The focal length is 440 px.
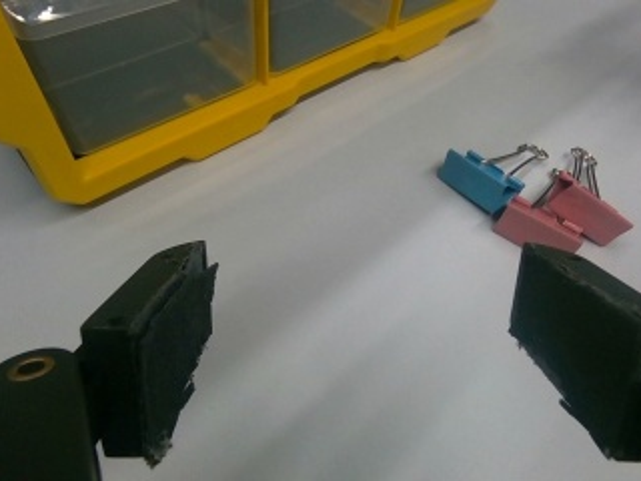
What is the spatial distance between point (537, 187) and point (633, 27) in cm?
27.8

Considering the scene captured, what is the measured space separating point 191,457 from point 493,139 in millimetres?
263

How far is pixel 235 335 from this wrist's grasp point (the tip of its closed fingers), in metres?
0.11

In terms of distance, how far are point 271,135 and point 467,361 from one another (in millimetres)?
180

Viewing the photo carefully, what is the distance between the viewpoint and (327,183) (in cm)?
26.1

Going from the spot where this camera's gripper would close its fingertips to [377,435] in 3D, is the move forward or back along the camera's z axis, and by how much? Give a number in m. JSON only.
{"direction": "forward", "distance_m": 0.064}

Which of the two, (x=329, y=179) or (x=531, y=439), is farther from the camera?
(x=329, y=179)

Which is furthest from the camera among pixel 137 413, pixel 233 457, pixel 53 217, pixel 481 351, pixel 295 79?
pixel 295 79

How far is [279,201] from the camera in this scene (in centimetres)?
25.0

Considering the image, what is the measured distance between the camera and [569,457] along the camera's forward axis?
0.18m

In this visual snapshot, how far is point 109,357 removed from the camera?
6.5 cm

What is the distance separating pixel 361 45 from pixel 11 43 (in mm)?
219

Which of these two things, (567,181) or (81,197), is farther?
(567,181)

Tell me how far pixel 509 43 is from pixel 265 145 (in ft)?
0.83

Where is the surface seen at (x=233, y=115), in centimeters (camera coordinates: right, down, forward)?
(-5.1, -7.4, 25.7)

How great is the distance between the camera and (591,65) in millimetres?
368

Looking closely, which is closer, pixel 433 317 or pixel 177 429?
pixel 177 429

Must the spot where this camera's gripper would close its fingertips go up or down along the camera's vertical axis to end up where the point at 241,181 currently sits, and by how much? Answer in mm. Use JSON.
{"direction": "up", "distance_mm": 42}

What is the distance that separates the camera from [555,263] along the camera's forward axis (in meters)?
0.09

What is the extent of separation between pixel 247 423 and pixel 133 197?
0.14 m

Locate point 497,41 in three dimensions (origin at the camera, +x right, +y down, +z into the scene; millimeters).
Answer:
(156, -175, 378)

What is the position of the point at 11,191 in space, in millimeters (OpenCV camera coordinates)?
(-170, -27, 239)

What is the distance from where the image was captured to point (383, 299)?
217mm

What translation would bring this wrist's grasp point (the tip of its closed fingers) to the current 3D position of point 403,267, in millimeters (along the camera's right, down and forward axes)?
(33, 7, 116)

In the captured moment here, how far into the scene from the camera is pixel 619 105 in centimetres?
33.5

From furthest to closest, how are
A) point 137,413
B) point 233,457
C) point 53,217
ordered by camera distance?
1. point 53,217
2. point 233,457
3. point 137,413

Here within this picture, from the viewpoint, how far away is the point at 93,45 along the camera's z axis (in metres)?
0.19
